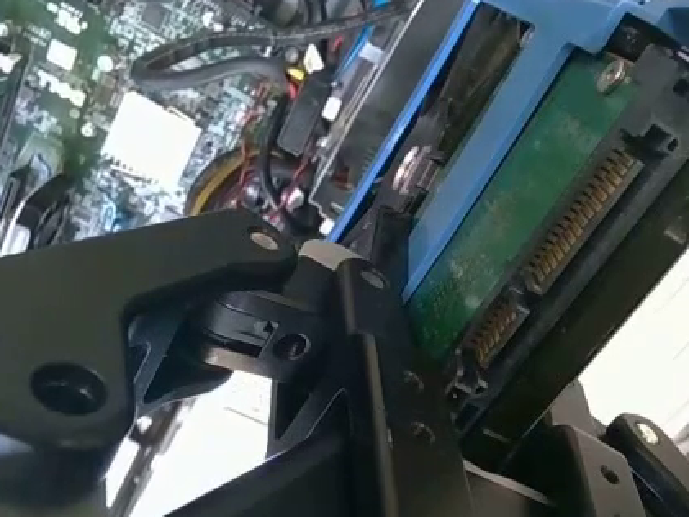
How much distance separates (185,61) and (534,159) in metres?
0.150

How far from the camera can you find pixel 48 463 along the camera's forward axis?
64 millimetres

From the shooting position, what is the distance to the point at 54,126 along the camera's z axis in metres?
0.394

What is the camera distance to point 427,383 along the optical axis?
9.2 centimetres

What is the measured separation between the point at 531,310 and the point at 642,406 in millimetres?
438

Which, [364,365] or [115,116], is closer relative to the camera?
[364,365]

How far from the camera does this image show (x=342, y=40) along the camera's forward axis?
30.5 centimetres

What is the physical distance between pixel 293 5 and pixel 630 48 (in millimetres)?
291

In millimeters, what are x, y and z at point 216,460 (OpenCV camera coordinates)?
(-61, 98, 315)

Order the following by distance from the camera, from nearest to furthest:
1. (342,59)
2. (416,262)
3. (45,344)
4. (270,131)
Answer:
(45,344) < (416,262) < (342,59) < (270,131)

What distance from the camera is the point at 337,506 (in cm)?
7.5

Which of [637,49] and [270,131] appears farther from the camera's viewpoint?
[270,131]

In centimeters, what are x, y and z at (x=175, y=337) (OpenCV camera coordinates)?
(-2.6, 1.2, 10.3)

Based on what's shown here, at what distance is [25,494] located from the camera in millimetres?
66

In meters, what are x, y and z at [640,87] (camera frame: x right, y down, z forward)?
(0.042, -0.025, 0.090)

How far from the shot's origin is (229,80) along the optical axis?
0.375 meters

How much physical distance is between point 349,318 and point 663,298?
39.9 centimetres

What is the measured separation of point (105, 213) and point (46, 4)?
11.9cm

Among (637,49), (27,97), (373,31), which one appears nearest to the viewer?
(637,49)

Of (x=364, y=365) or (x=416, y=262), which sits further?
(x=416, y=262)

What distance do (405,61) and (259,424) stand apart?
17.3 centimetres

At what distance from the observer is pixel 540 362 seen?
0.334 feet

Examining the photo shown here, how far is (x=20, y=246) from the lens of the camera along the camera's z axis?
35.5cm
